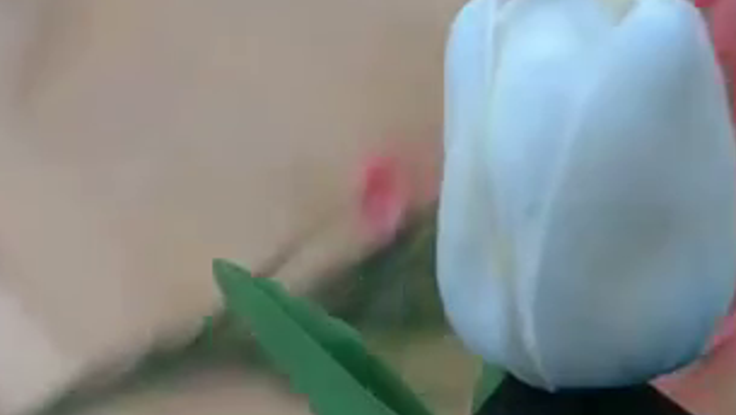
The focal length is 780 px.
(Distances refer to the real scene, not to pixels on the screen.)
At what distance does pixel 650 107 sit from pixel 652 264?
0.69 inches

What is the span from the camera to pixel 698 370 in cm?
20.5

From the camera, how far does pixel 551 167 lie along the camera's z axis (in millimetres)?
85

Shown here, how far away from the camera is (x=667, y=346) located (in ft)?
0.278

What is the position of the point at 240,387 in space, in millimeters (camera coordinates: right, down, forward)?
(-44, 65, 285)

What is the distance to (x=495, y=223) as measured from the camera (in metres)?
0.089

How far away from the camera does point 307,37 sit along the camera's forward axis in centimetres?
32.0

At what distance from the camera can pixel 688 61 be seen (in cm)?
8.4

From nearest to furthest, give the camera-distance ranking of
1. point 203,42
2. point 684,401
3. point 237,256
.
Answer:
point 684,401 < point 237,256 < point 203,42

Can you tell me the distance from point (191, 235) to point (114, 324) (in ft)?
0.159

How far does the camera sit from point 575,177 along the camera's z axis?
0.274ft

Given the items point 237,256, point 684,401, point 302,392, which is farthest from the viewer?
point 237,256

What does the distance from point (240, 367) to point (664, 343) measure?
22.2 centimetres

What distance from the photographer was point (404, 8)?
299 millimetres

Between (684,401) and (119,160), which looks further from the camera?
(119,160)

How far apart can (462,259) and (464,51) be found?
26mm

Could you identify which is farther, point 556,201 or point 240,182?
point 240,182

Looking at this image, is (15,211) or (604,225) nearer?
(604,225)

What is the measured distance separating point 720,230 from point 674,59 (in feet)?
0.067

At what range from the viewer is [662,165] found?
83 millimetres

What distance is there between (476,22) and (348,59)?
210mm

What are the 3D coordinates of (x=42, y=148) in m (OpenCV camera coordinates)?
(-0.147, -0.026, 0.385)

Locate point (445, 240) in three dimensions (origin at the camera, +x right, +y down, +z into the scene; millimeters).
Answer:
(10, 4, 99)
